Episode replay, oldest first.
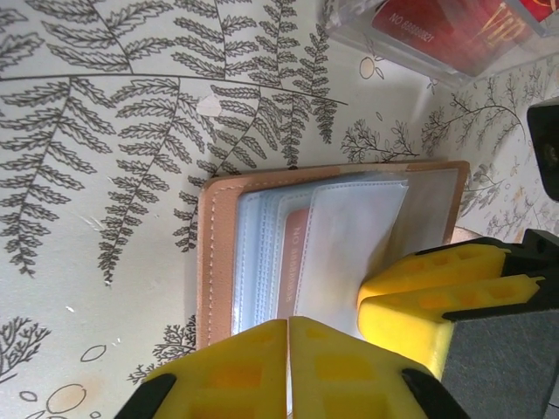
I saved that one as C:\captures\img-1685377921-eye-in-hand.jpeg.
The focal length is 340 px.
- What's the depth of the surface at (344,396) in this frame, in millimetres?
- about 58 mm
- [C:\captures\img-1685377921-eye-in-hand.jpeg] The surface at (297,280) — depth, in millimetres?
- about 126 mm
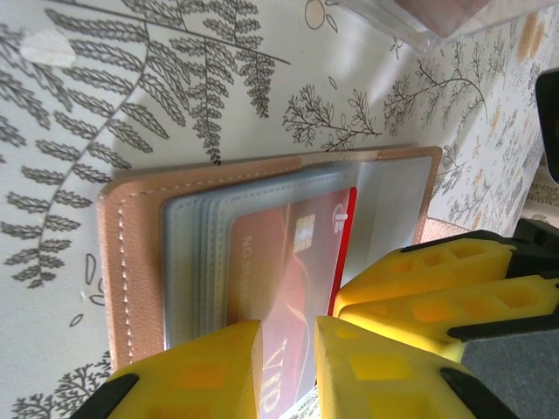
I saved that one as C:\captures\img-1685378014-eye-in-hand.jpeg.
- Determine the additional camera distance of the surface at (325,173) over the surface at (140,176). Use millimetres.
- about 33 mm
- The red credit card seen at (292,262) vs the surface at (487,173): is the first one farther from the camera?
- no
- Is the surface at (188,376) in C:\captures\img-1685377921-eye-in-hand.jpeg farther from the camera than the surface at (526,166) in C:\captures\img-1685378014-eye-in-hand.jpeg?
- no
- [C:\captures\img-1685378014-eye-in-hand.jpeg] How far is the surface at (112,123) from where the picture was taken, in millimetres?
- about 65 mm
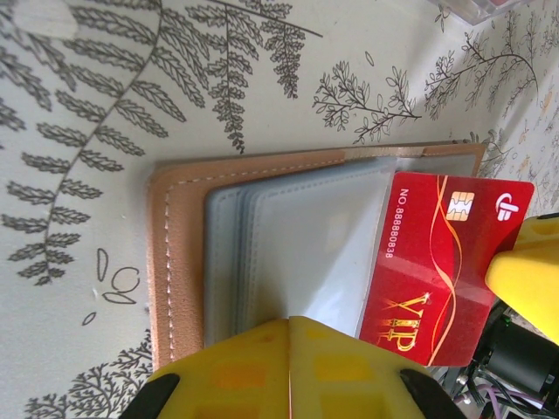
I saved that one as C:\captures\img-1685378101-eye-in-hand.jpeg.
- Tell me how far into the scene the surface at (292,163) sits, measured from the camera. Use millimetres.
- about 86 mm
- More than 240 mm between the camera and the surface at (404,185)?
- no
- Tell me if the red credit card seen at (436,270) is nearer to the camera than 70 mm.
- no
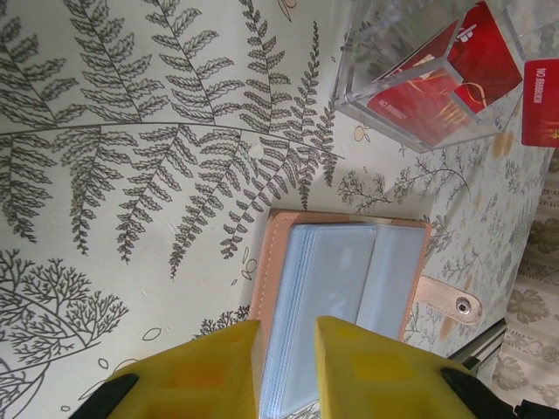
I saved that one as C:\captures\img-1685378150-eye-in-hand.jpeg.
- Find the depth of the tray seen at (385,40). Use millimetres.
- about 155 mm
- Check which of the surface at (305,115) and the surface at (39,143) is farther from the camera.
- the surface at (305,115)
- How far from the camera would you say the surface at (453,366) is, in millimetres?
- about 64 mm
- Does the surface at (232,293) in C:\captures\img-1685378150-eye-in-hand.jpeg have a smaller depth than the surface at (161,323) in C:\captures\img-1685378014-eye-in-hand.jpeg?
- no
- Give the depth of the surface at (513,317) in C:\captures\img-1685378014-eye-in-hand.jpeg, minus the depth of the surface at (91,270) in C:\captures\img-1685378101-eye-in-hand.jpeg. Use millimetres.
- 22 mm
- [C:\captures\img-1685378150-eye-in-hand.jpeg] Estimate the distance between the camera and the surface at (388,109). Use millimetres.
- about 165 mm
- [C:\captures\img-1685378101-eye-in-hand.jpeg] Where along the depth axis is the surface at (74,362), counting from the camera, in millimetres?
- about 68 mm
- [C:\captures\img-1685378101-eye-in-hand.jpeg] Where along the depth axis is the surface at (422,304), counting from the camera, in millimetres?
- about 134 mm
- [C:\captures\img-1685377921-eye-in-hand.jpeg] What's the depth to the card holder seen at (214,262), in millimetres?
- about 106 mm
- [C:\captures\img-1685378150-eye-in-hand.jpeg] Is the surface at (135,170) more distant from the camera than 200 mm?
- no
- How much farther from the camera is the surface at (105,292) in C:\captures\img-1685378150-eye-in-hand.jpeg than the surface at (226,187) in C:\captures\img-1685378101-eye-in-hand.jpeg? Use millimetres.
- 30 mm
